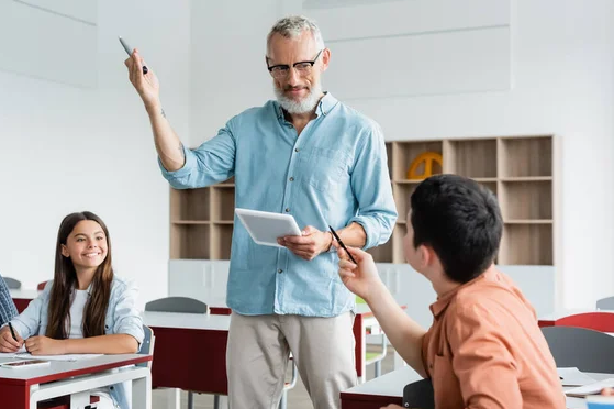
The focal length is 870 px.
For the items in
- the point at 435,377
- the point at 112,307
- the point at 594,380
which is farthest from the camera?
the point at 112,307

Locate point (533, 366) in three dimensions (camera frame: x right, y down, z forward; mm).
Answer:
(390, 279, 1496)

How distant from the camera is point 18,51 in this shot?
6824 millimetres

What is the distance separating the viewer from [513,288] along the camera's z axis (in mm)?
1651

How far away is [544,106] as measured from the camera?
7566 millimetres

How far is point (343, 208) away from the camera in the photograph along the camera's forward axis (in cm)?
233

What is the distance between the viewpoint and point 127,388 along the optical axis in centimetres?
279

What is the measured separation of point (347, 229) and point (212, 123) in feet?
22.9

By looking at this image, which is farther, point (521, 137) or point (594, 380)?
point (521, 137)

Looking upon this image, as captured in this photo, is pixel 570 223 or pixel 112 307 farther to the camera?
pixel 570 223

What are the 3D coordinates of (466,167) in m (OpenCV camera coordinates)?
(1.45, -0.33, 7.87)

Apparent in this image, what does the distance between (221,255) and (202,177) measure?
6595 mm

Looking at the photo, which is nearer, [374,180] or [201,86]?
[374,180]

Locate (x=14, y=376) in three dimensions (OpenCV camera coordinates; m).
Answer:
(-0.79, 0.47, 2.35)

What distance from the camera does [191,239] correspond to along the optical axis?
360 inches

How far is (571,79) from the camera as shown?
24.6ft

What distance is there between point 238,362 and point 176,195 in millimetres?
6863

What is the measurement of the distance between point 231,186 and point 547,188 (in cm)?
315

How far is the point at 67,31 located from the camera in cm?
730

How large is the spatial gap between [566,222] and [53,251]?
172 inches

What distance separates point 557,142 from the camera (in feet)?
24.1

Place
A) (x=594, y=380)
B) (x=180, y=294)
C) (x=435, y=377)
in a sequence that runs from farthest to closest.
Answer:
(x=180, y=294), (x=594, y=380), (x=435, y=377)

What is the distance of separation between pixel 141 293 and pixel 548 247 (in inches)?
150
